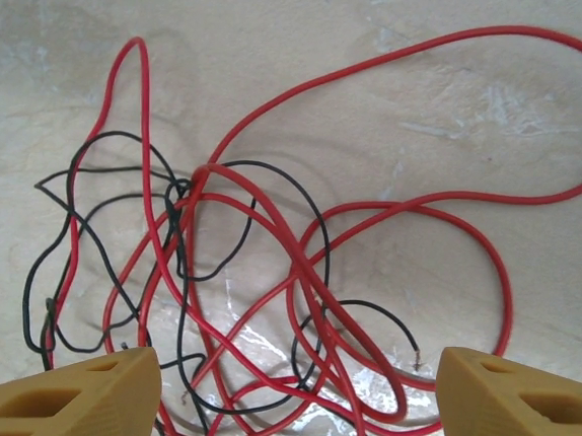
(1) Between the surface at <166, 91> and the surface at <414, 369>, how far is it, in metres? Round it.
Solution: I'd say 0.17 metres.
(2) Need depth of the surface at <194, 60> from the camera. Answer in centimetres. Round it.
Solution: About 19 centimetres.
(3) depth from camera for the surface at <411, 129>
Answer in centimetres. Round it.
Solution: It's 17 centimetres away.
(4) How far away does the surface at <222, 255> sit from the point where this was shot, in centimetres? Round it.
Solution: Maybe 18 centimetres.
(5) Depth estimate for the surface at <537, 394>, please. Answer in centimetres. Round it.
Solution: Its depth is about 7 centimetres.
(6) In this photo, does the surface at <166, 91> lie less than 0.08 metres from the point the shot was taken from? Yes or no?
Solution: No
